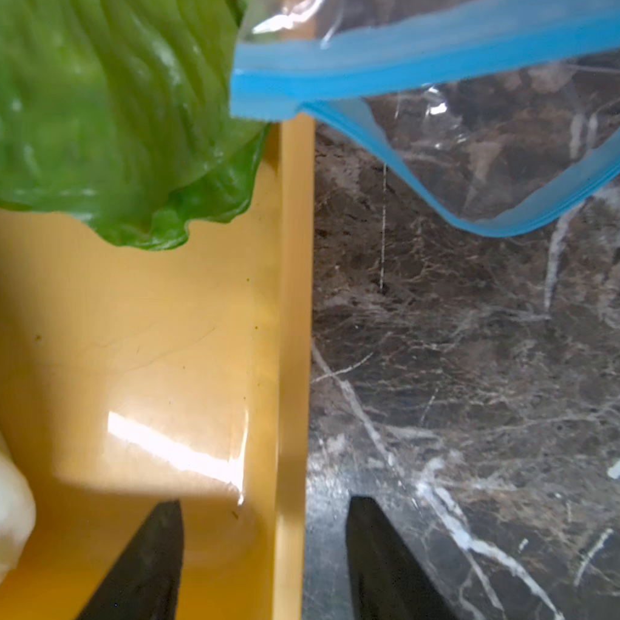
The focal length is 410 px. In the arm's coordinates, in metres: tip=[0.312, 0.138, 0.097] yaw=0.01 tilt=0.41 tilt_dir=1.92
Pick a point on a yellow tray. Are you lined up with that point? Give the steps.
Yellow tray: at (124, 339)
Going straight down, the gripper lands at: (272, 491)
Error right in the image ≈ -0.076 m
Error up in the image ≈ 0.023 m
Image right, in the arm's axes = (cos(yaw), sin(yaw)) = (cos(0.01), sin(0.01)) = (1.000, 0.010)
Image up, in the arm's axes = (-sin(yaw), cos(yaw)) = (-0.010, 1.000)
Move = error right · image right + error up · image up = -0.076 · (1.000, 0.010) + 0.023 · (-0.010, 1.000) = (-0.076, 0.022) m
Goal = tip + move = (0.312, 0.138) + (-0.076, 0.022) = (0.236, 0.160) m
Distance to move = √((-0.076)² + 0.022²) = 0.079 m
Lined up (within 0.02 m)? 0.079 ≥ 0.02, so no
